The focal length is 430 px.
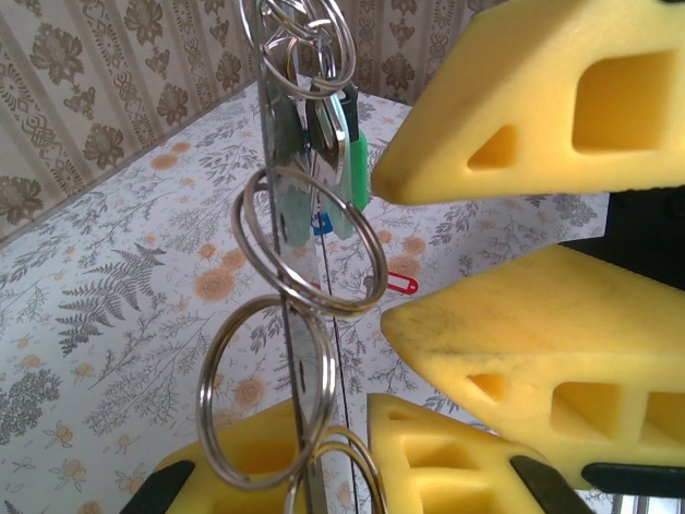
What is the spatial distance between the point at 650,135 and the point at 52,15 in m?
0.673

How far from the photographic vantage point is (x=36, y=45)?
1.689 feet

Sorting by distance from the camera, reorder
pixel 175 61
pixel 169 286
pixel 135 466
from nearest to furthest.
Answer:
pixel 135 466
pixel 169 286
pixel 175 61

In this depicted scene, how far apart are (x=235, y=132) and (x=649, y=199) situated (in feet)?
2.225

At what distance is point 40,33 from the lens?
0.515 meters

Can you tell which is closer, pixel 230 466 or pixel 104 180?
pixel 230 466

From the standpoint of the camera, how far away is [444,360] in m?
0.064

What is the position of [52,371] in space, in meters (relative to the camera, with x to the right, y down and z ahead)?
(-0.288, 0.114, 0.420)

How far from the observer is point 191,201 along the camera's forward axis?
0.588 metres

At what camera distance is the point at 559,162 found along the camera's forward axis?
0.051 metres

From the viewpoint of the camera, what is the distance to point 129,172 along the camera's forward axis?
630mm

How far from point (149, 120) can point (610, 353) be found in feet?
2.504

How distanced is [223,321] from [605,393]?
1.416ft

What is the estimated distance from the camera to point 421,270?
19.80 inches

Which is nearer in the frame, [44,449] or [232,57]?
[44,449]

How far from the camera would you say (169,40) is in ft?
2.191

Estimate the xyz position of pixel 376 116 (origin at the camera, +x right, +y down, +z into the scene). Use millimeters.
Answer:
(59, -242, 730)

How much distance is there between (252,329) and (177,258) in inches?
5.77

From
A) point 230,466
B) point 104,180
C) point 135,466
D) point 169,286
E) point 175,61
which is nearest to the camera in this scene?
point 230,466

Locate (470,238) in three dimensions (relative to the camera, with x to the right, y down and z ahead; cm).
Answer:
(16.2, -2.3, 53.7)

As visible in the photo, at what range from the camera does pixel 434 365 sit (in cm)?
6.4

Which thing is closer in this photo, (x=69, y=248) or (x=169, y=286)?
(x=169, y=286)

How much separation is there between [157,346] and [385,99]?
0.567 m
